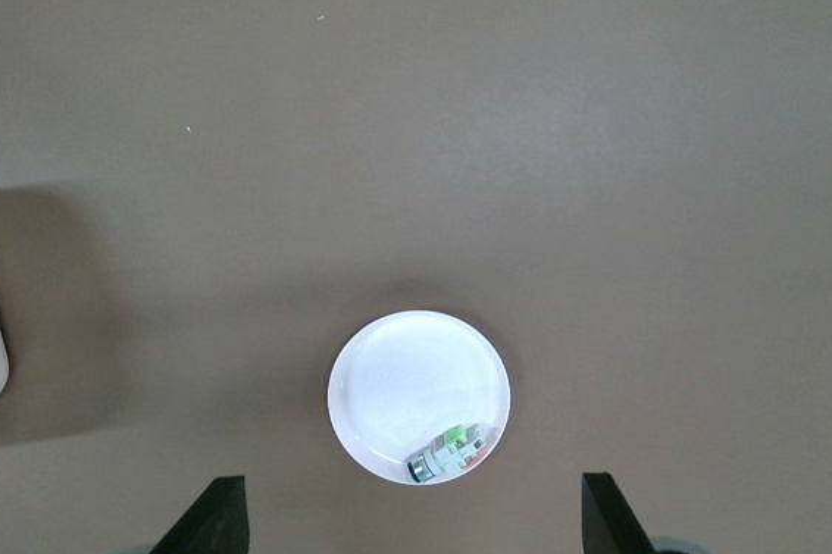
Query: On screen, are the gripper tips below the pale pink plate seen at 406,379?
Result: yes
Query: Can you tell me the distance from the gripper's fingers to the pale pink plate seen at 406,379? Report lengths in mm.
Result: 425
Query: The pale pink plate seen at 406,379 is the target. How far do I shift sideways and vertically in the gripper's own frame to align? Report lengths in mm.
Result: 32 left and 93 down
